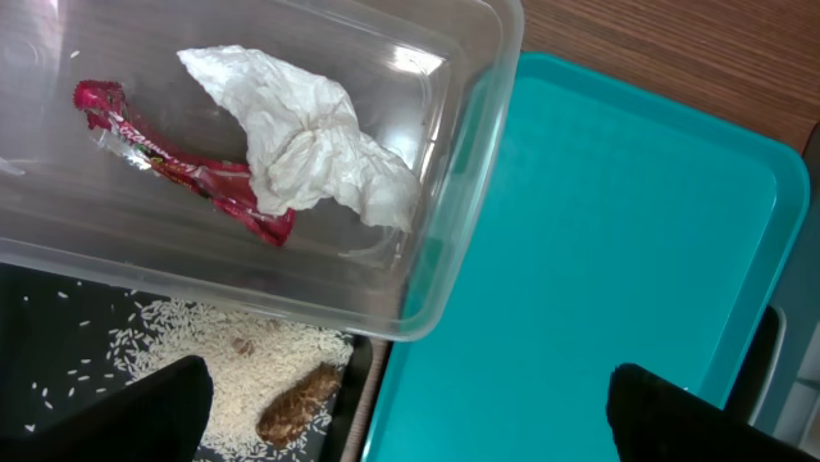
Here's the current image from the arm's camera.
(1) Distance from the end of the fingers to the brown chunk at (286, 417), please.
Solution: 247 mm.
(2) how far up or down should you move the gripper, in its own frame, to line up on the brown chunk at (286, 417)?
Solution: Down: 182 mm.
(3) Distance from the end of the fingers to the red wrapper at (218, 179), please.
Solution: 209 mm.
